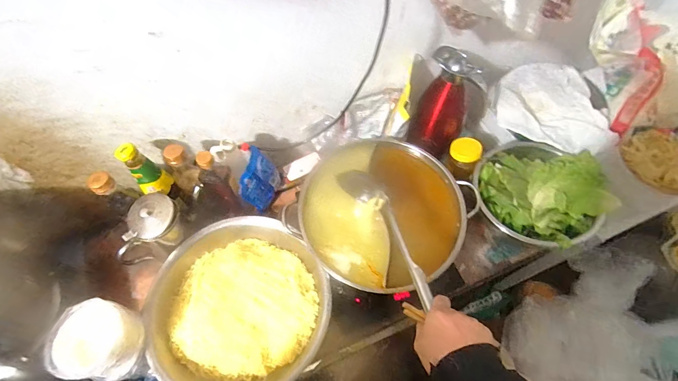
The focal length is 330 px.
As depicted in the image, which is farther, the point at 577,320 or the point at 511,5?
the point at 577,320

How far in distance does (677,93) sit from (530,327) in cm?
75.4

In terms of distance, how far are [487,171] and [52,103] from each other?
34.63 inches

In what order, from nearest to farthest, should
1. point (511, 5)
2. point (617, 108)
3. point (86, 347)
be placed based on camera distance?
point (511, 5) → point (86, 347) → point (617, 108)

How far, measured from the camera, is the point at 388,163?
78.4 cm

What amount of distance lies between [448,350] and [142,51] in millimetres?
645

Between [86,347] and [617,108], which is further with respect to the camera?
[617,108]

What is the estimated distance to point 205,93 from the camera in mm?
667

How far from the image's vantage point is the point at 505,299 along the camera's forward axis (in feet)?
3.640

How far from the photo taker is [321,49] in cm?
69.5

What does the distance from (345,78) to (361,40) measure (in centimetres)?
9.4

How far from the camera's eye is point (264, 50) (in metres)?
0.657

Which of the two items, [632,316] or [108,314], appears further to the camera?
[632,316]

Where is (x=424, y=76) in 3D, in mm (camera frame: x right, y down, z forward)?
(219, -291, 837)

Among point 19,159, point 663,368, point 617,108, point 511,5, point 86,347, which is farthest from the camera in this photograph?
point 663,368

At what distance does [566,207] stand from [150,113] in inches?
35.34

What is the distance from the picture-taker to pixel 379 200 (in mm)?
684

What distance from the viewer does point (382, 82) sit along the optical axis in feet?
2.676

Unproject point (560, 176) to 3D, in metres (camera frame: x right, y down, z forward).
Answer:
(0.486, -0.031, 0.721)

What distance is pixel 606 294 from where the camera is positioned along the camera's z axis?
42.63 inches

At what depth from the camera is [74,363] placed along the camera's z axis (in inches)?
20.77

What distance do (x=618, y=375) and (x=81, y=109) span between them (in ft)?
5.157

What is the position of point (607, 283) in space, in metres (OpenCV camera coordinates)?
(0.885, 0.306, 1.084)
